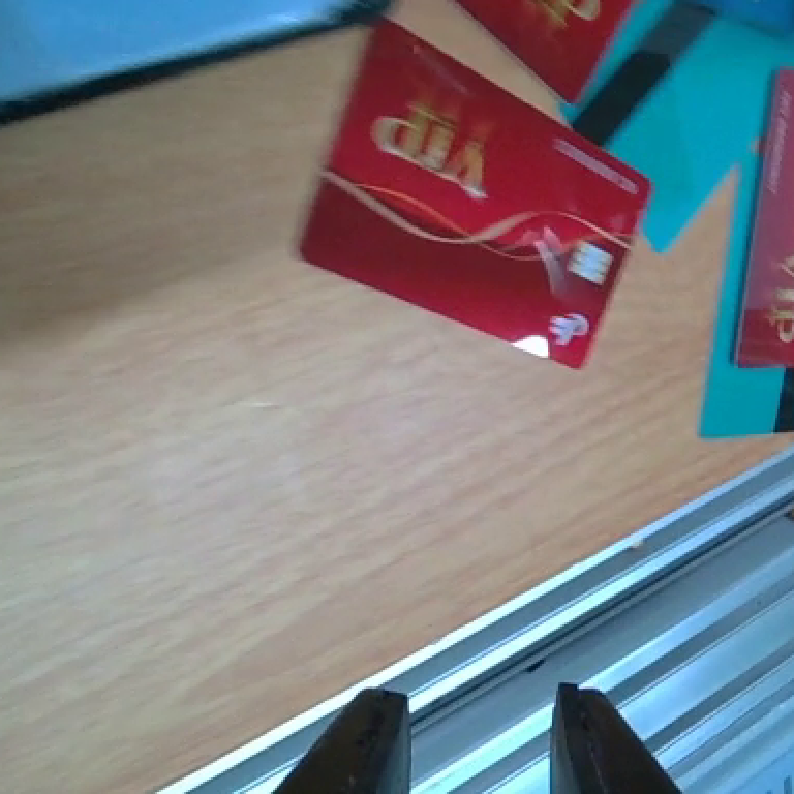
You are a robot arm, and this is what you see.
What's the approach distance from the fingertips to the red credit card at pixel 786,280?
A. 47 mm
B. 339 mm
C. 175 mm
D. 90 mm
C.
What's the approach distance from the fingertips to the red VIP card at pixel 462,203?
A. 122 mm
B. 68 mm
A.
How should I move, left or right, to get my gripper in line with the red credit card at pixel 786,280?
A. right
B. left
A.
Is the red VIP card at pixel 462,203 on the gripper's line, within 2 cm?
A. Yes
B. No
B.
